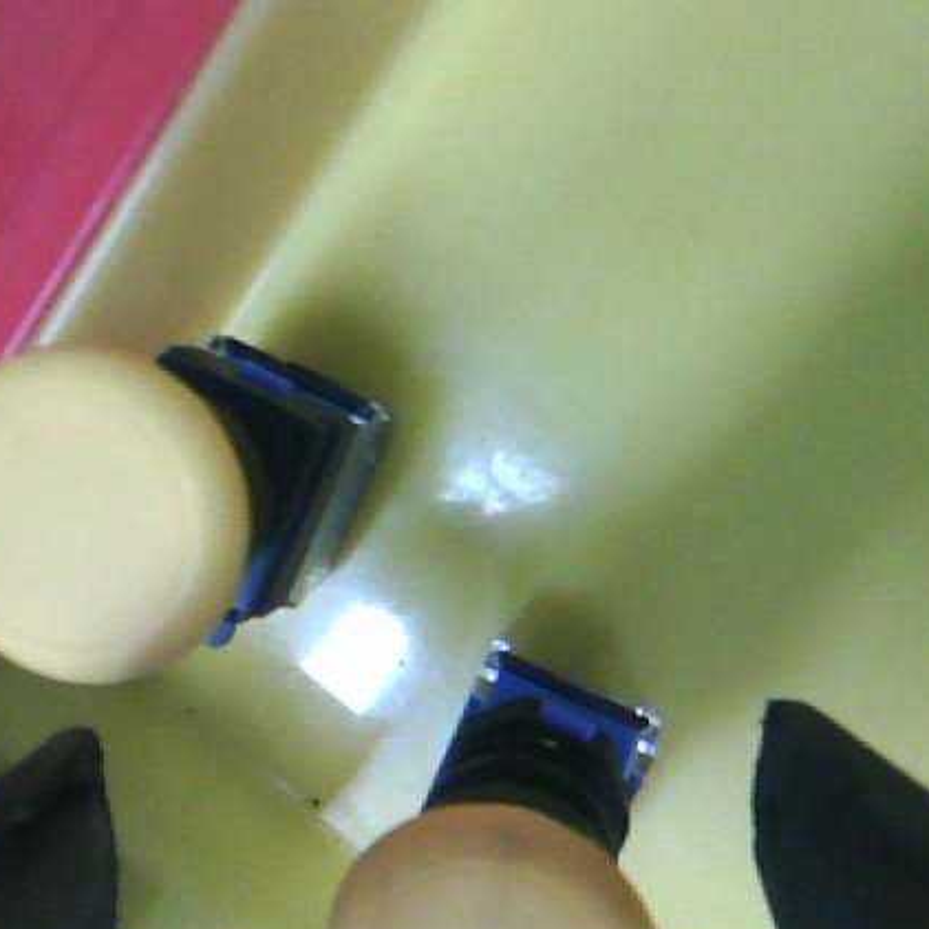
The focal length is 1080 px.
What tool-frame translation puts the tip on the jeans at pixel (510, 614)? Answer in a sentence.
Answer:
I can't find the jeans in this picture.
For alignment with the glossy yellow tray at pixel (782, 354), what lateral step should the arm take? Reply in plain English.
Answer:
2.2 inches right to line up with the glossy yellow tray at pixel (782, 354).
